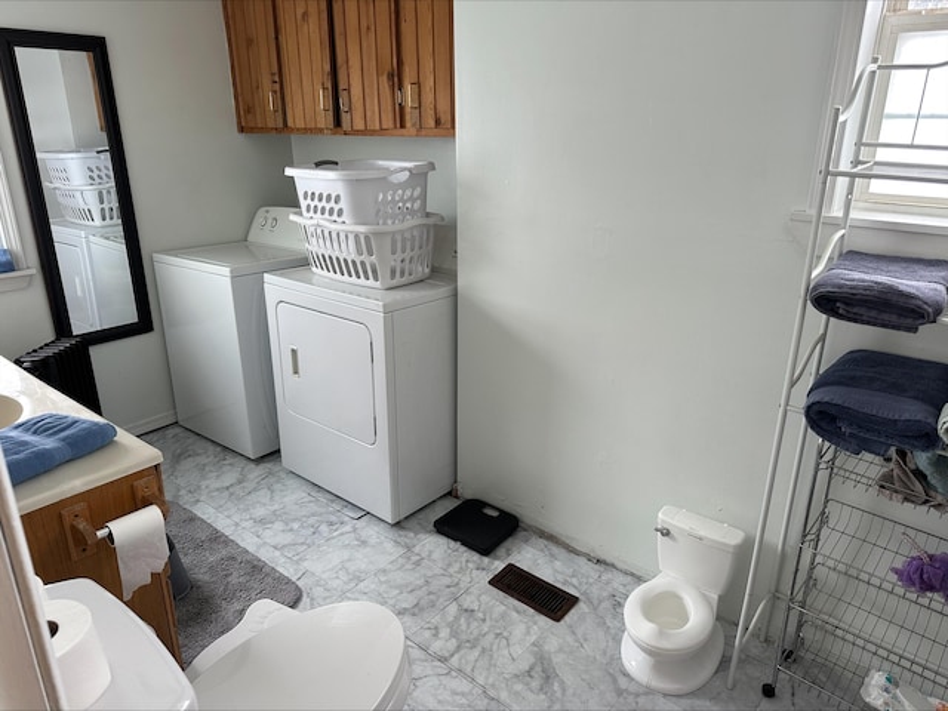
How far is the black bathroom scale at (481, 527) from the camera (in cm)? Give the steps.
Edges: (433, 526), (519, 520)
True span ≈ 34.3 cm
Span in pixels = √((519 − 433)² + (526 − 520)²) = 86 px
Focal length ≈ 640 px
Distance = focal length × true span / span in pixels = 640 × 34.3 / 86 = 255.3 cm
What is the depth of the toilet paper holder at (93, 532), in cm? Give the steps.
Edges: (69, 526), (165, 515)
True span ≈ 19.8 cm
Span in pixels = √((165 − 69)² + (526 − 515)²) = 97 px
Distance = focal length × true span / span in pixels = 640 × 19.8 / 97 = 130.6 cm
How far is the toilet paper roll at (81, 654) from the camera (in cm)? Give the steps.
Edges: (59, 599), (88, 707)
True span ≈ 15.7 cm
Span in pixels = √((88 − 59)² + (707 − 599)²) = 112 px
Distance = focal length × true span / span in pixels = 640 × 15.7 / 112 = 89.7 cm
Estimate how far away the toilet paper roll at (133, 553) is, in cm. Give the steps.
Edges: (156, 505), (123, 600)
True span ≈ 21.3 cm
Span in pixels = √((156 − 123)² + (600 − 505)²) = 101 px
Distance = focal length × true span / span in pixels = 640 × 21.3 / 101 = 135.0 cm
